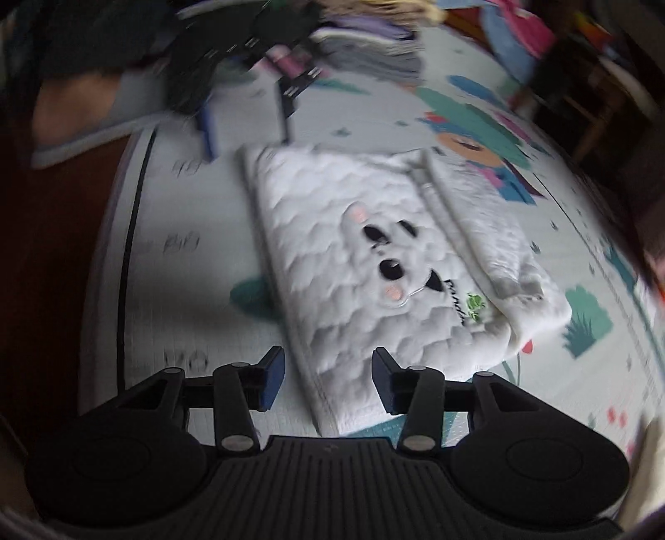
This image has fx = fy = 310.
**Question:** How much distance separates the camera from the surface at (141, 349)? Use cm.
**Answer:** I'd estimate 17.8cm.

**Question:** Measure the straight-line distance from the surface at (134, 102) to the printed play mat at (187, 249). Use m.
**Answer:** It comes to 0.247m.

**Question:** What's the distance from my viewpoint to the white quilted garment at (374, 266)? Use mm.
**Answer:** The camera is 254mm from the white quilted garment at (374, 266).

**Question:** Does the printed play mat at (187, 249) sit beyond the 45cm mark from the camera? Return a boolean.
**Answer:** False

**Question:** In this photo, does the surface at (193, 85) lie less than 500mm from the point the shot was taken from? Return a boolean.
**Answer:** True

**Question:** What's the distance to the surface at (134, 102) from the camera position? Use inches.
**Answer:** Approximately 11.3in.

